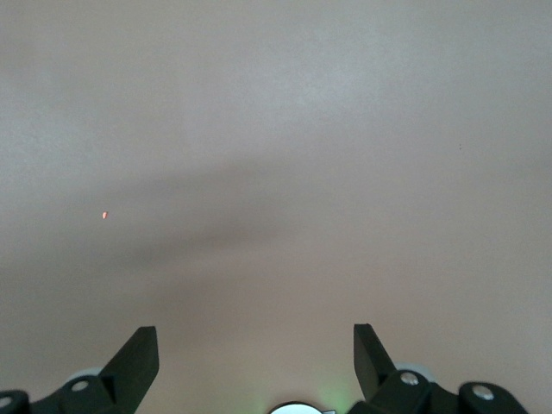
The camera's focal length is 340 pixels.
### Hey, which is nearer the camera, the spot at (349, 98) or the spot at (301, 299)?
the spot at (349, 98)

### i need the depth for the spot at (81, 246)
0.617 m

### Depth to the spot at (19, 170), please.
0.580 m

